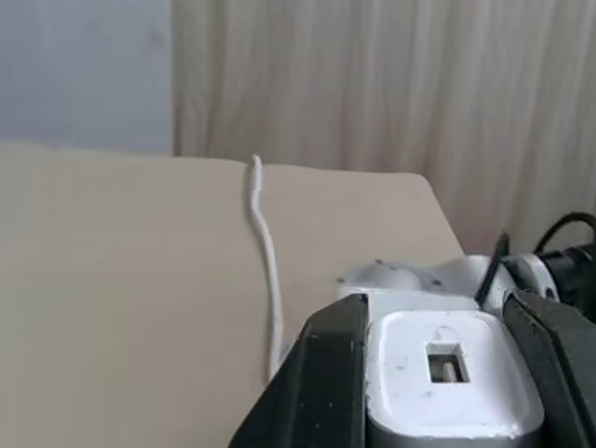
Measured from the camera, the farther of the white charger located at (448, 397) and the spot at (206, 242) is the spot at (206, 242).
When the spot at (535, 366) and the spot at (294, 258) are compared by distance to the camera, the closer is the spot at (535, 366).
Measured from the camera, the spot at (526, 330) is 8 cm away.
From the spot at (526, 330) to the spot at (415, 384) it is 2 cm.
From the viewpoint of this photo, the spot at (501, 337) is 8 cm away.
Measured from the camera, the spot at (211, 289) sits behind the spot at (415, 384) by 37 cm.
